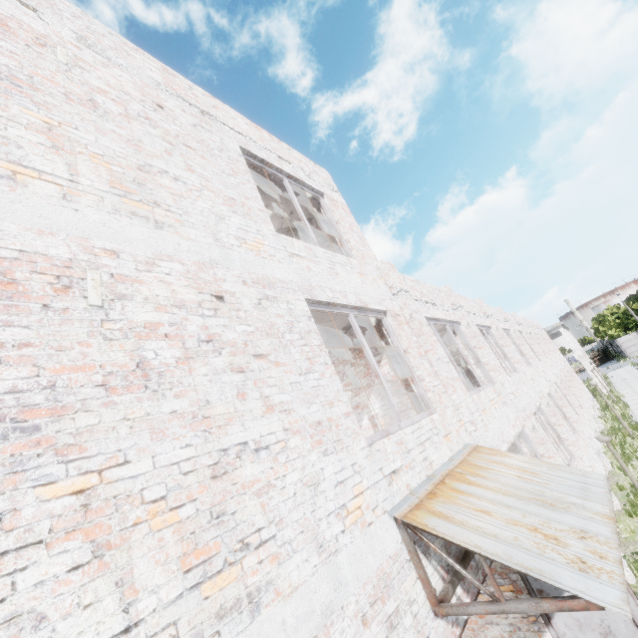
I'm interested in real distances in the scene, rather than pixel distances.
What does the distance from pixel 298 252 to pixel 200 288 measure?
2.30 m

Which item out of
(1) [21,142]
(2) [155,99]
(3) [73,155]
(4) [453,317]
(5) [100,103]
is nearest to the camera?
(1) [21,142]

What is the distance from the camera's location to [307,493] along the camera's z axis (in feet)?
9.70

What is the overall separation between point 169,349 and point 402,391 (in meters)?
5.26

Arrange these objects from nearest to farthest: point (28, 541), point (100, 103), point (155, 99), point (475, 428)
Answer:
point (28, 541) < point (100, 103) < point (155, 99) < point (475, 428)

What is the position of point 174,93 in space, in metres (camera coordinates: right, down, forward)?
(-2.43, -3.81, 5.38)

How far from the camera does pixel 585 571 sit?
8.94 feet

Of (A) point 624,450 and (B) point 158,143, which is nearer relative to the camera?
(B) point 158,143

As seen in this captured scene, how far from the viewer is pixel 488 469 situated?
479 cm

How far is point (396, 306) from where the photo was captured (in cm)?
720

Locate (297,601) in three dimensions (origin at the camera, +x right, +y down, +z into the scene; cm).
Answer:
(-16, 212, 239)

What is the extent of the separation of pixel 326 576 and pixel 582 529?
277 centimetres

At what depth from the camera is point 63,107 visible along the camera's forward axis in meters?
3.45

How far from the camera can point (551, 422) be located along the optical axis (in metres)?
12.6

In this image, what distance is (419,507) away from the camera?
3.65 metres

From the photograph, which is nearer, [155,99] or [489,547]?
[489,547]

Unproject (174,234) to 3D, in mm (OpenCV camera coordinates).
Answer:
(-1617, -945, 3580)

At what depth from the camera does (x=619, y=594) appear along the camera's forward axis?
8.16ft

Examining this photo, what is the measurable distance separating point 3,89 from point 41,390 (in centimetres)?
310

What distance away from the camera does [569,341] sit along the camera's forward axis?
3419cm

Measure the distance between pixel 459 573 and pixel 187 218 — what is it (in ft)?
17.3

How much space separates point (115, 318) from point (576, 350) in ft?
140

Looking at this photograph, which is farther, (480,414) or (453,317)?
(453,317)
